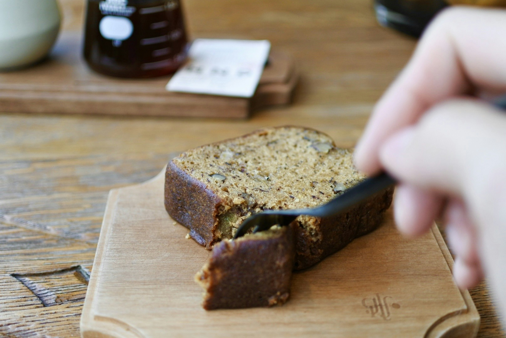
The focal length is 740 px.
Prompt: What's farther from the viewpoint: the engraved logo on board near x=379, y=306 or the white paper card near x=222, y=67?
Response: the white paper card

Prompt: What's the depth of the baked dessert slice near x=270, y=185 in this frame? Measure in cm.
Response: roughly 33.0 centimeters

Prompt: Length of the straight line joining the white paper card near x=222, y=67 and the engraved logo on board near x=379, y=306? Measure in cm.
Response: roughly 22.6 centimeters

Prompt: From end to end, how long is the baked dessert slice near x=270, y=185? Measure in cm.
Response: roughly 10.0 centimeters

